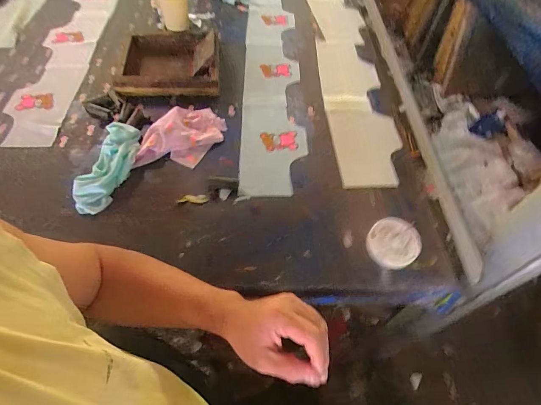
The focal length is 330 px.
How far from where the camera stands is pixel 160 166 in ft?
2.389

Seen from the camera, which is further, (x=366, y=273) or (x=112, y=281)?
(x=366, y=273)

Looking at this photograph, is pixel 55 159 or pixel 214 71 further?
pixel 214 71

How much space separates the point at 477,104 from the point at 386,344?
1765 millimetres

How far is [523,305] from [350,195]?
207.2 centimetres

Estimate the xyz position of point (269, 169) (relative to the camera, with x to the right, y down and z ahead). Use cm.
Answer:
(-0.1, -7.5, 74.7)

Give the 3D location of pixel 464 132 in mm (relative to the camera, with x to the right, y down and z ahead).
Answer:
(1107, -400, 1858)

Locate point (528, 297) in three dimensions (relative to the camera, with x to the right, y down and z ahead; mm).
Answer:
(1618, 598, 2049)

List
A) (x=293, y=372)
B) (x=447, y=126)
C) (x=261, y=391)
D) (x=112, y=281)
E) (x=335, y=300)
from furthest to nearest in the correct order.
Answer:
1. (x=447, y=126)
2. (x=261, y=391)
3. (x=335, y=300)
4. (x=112, y=281)
5. (x=293, y=372)

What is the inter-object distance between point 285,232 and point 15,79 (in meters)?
0.840

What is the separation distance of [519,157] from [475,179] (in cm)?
38.8

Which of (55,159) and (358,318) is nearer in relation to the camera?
(55,159)

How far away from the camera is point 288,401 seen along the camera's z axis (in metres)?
1.278

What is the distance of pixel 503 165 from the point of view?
1.771 m

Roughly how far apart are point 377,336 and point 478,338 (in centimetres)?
102.5

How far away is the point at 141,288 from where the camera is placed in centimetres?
43.6

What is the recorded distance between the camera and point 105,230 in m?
0.633

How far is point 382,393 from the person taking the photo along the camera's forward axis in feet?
4.301

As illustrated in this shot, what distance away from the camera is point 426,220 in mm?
732

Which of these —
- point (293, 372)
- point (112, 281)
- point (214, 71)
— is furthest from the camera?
point (214, 71)

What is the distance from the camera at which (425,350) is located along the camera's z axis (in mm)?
1389

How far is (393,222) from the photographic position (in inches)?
25.03

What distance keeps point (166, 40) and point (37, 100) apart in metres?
0.382
